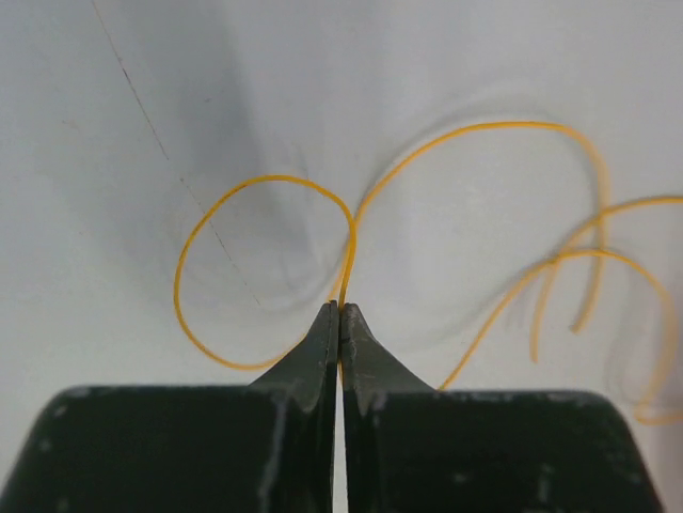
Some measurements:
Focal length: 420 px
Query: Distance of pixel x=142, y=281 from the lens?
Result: ~176 mm
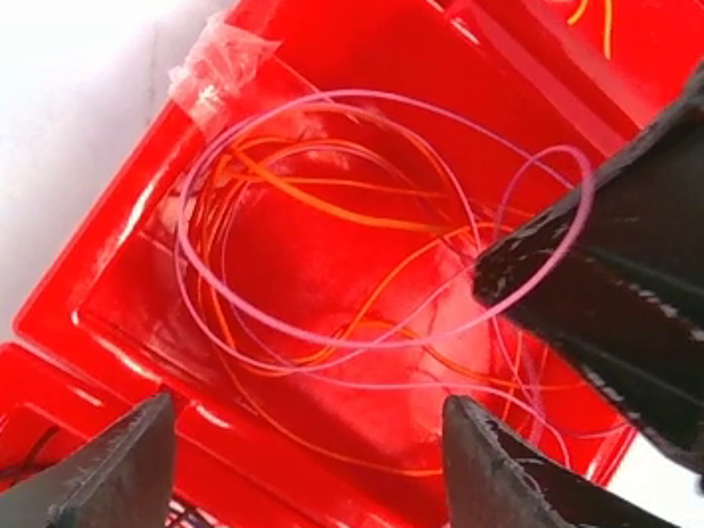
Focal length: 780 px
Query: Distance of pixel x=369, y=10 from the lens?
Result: ~188 mm
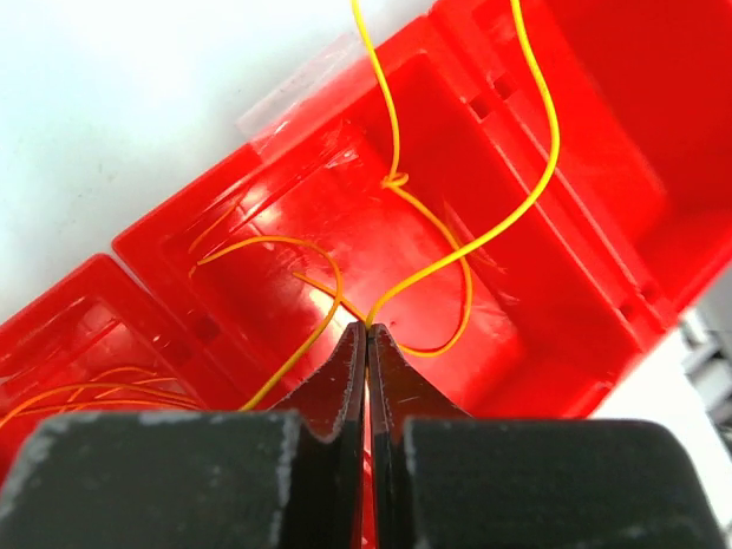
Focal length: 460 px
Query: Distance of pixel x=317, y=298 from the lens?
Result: ~213 mm
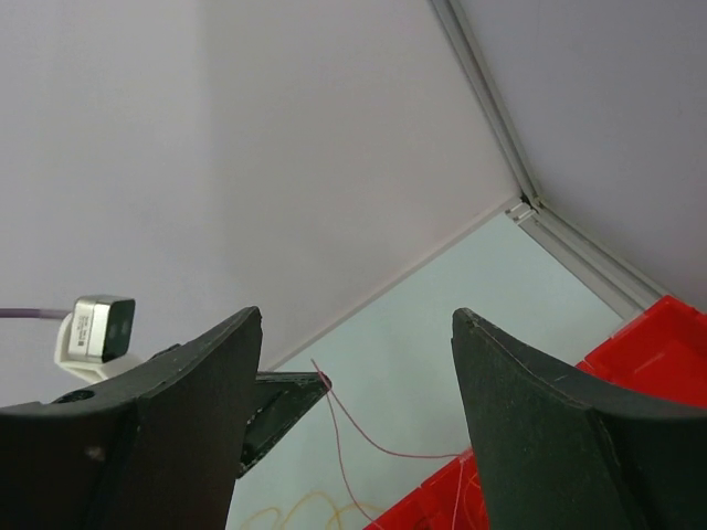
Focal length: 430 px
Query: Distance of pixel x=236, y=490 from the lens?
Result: ~770 mm
